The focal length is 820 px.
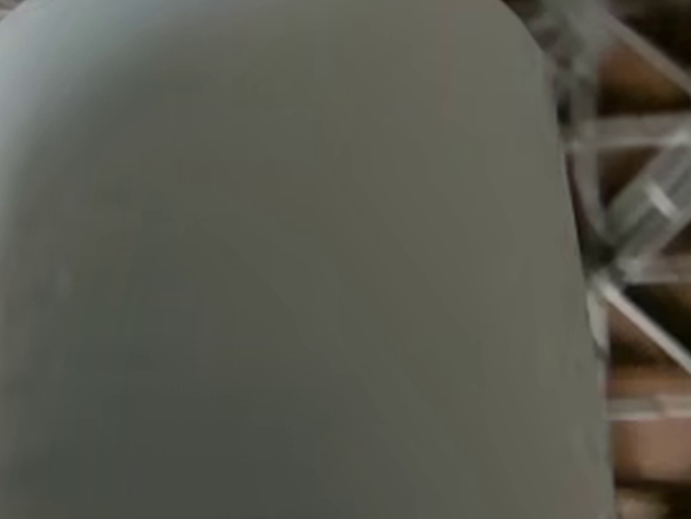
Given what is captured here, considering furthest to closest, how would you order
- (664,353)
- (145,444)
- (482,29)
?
(664,353) → (482,29) → (145,444)

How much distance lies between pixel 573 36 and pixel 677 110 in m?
0.034

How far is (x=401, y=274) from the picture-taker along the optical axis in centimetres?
6.9

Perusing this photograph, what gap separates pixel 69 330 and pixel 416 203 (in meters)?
0.031

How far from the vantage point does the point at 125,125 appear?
70 millimetres

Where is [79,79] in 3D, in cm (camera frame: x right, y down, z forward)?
(-2.4, -1.6, 7.3)

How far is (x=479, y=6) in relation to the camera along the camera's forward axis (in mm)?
84

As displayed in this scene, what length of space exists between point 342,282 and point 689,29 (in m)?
0.191

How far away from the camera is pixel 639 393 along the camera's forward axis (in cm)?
22.8

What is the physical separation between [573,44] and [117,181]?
0.618 feet

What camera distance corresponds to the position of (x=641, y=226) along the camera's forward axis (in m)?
0.227

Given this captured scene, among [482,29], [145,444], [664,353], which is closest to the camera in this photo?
[145,444]

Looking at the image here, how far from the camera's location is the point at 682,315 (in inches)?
8.91

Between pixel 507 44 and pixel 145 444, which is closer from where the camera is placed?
pixel 145 444

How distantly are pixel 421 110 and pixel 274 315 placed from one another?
0.93 inches

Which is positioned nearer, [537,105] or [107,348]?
[107,348]

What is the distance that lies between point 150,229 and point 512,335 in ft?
0.107

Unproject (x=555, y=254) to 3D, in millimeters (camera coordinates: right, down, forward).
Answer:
(21, 0, 82)

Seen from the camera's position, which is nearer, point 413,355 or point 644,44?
point 413,355

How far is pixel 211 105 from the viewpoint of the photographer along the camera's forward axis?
0.229 ft

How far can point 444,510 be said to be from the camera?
6.4 cm

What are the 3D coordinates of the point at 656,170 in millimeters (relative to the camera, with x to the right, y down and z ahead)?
(83, -23, 226)

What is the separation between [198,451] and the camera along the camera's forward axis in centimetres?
6.2
